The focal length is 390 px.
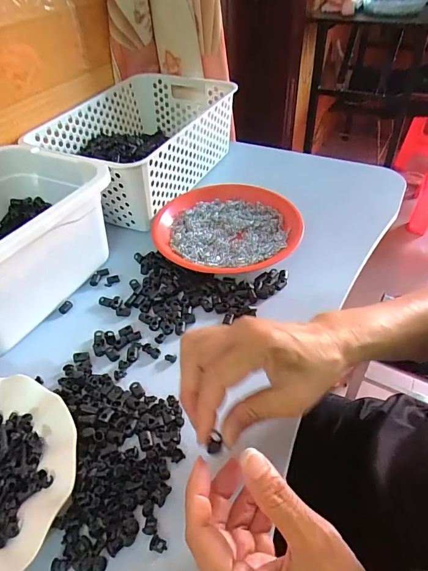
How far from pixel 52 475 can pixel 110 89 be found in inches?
23.31

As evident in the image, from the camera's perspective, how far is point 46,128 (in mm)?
565

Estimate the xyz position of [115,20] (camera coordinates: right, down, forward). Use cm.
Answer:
(-15.2, -41.1, 61.0)

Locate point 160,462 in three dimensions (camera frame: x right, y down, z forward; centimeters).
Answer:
(-4.3, 14.2, 31.5)

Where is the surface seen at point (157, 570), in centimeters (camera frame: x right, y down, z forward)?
(-3.7, 18.9, 26.1)

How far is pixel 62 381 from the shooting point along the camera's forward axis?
1.230ft

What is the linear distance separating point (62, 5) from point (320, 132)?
1.616m

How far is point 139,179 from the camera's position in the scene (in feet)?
1.605

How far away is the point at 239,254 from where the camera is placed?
498 mm

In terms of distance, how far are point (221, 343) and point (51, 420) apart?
0.538ft

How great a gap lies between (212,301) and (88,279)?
15.8cm

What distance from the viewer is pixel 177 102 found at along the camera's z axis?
70.0 centimetres

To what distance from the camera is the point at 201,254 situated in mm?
501

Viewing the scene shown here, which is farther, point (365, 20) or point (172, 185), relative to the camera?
point (365, 20)

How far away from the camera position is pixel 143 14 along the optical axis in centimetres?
61.4

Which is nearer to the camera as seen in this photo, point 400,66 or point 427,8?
point 427,8

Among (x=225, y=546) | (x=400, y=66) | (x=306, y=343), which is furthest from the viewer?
(x=400, y=66)

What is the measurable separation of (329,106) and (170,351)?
1720 millimetres

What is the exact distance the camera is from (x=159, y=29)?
0.720m

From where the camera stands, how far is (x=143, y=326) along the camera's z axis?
0.426m

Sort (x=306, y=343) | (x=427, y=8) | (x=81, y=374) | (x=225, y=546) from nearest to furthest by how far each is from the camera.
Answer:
(x=225, y=546)
(x=306, y=343)
(x=81, y=374)
(x=427, y=8)

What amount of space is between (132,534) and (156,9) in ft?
2.490

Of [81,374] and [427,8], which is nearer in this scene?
[81,374]
